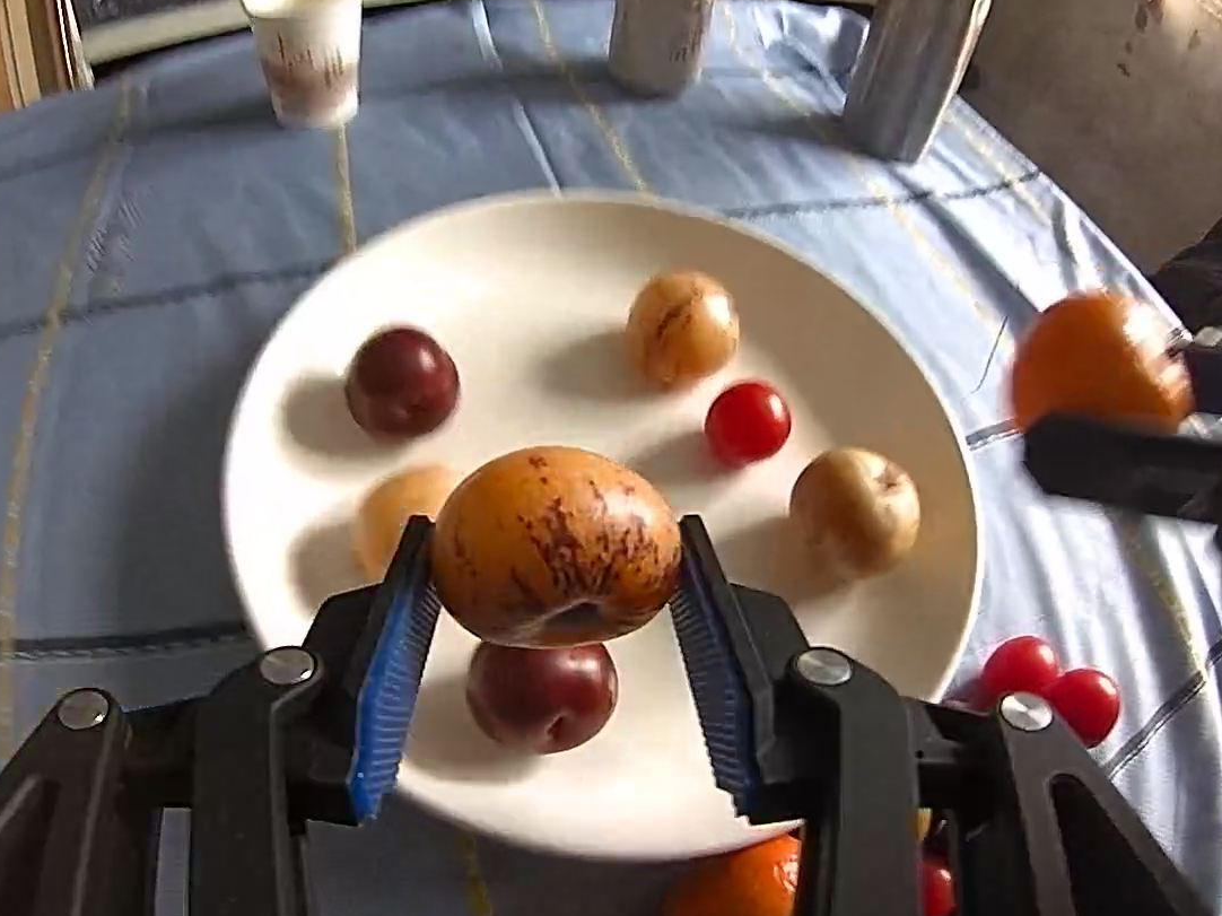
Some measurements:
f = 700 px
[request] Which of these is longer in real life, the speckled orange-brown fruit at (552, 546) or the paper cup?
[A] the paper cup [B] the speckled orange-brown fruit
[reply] [A]
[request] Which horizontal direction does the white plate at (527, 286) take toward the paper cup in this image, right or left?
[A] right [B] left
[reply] [B]
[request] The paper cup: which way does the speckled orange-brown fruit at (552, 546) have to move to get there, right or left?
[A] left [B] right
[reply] [A]
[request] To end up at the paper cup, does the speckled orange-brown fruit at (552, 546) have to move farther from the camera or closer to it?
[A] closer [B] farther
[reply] [B]
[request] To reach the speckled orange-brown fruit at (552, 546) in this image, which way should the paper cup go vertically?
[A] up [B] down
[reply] [B]
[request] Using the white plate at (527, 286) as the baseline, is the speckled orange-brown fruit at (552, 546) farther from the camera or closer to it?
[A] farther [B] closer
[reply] [B]
